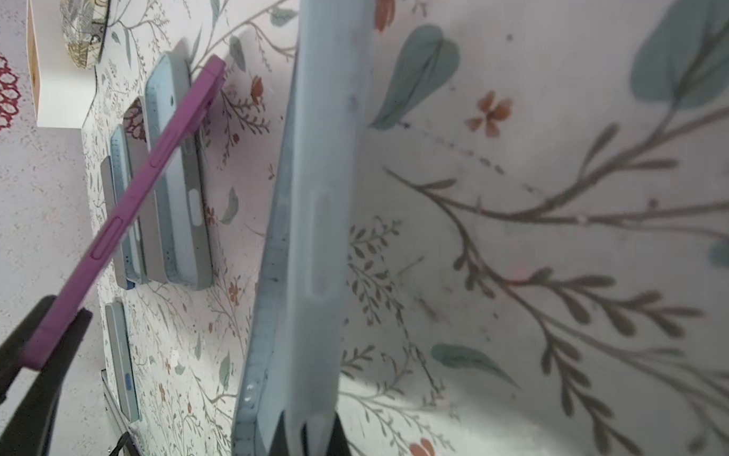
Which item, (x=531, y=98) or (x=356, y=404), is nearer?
(x=531, y=98)

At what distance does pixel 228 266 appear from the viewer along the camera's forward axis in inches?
8.14

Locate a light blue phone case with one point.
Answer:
(317,139)

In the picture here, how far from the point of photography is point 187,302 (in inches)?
10.32

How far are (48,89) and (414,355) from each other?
0.53 m

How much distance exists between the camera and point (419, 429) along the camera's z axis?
12.2 cm

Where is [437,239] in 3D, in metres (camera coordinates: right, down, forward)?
(0.021, 0.003, 0.111)

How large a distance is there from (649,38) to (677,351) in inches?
2.22

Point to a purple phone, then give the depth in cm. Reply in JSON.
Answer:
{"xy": [159, 161], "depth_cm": 14.0}

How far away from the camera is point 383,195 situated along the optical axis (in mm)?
122

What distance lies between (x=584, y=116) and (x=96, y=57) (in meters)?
0.49

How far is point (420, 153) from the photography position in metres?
0.11

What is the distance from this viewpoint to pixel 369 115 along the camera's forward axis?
0.12 m

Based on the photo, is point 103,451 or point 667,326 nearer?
point 667,326

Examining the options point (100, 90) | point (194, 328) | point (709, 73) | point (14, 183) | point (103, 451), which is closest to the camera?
point (709, 73)

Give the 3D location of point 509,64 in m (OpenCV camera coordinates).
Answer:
(0.034, -0.037, 0.093)

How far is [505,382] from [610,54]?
7.6 cm

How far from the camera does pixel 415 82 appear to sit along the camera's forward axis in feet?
0.36

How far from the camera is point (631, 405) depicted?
84 millimetres
